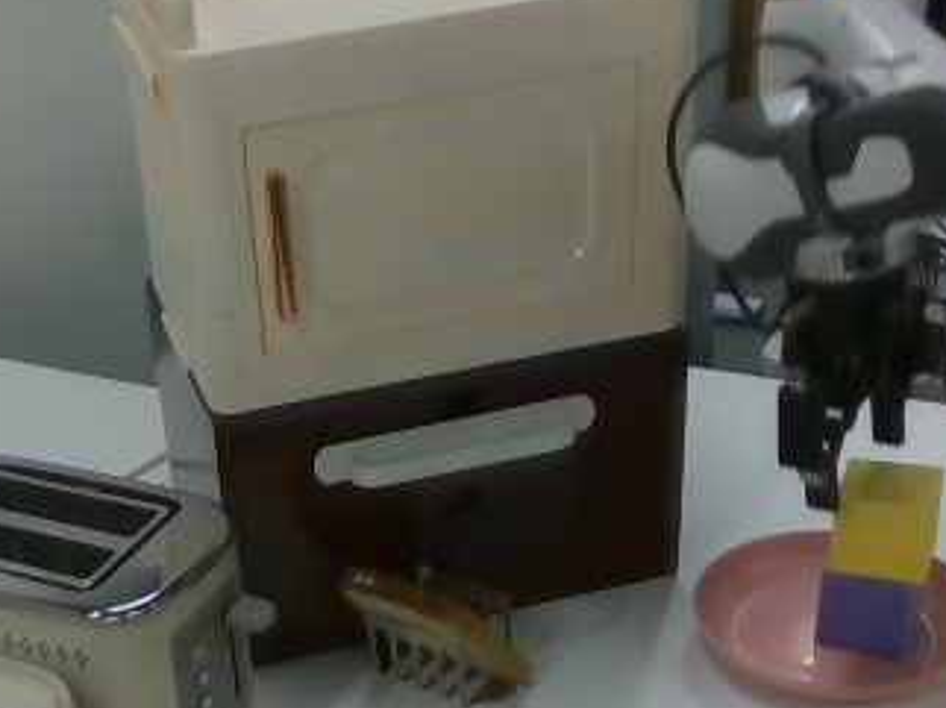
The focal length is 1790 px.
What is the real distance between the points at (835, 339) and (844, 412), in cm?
5.4
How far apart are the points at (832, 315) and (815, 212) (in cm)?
23.0
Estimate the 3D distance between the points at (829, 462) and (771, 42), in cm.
27.7
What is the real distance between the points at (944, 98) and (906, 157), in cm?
3.3
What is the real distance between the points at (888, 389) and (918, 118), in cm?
43.8
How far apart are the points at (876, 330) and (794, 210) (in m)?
0.234
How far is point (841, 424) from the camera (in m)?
1.170
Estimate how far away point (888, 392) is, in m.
1.236
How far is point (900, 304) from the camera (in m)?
1.139
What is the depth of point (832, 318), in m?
1.136
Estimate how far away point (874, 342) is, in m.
1.141
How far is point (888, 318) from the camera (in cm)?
113.6
